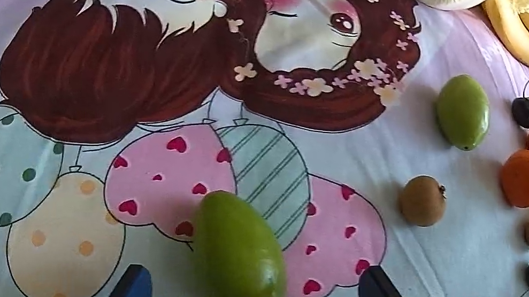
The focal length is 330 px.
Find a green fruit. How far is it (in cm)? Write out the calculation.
Pixel: (237, 251)
Opposite edges: (195, 262), (281, 248)
Size in the image = √((281 − 195)² + (262 − 248)²) = 87 px
Real size ≈ 3.4 cm
Distance from the camera = focal length × real size ÷ size in the image = 330 × 3.4 ÷ 87 = 12.9 cm
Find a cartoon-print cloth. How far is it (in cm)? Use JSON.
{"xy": [151, 47], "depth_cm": 17.4}
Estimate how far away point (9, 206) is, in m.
0.126
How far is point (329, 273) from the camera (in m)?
0.148
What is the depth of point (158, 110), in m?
0.163
